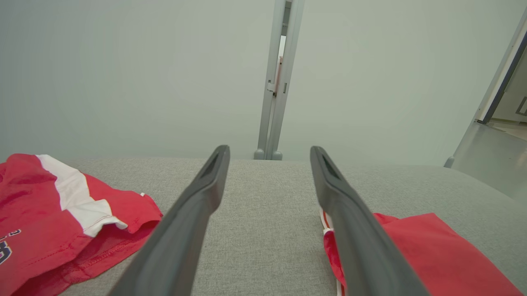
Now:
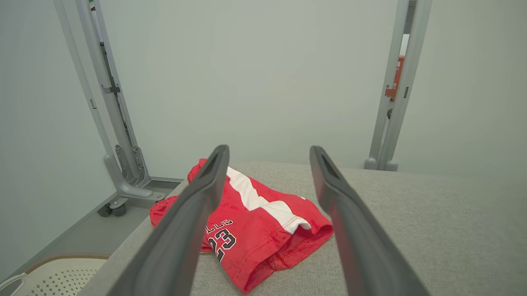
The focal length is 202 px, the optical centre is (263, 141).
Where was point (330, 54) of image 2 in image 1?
[214, 43]
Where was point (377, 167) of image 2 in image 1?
[265, 157]
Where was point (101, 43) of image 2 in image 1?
out of view
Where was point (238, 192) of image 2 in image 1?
[58, 194]
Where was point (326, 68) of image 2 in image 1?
[210, 58]
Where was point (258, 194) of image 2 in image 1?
[90, 193]
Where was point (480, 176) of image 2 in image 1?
[344, 162]
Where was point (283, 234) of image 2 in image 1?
[81, 238]
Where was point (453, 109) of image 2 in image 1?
[322, 106]
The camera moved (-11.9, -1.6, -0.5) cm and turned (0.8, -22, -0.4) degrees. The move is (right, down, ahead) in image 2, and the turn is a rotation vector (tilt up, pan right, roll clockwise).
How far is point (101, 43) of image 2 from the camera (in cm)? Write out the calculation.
Same point in image 1: out of view, so can't triangulate
Estimated depth ≈ 72.4 cm
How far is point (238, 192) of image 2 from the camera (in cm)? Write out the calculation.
Same point in image 1: (58, 194)
Lens distortion: too large to triangulate
Estimated depth ≈ 35.7 cm
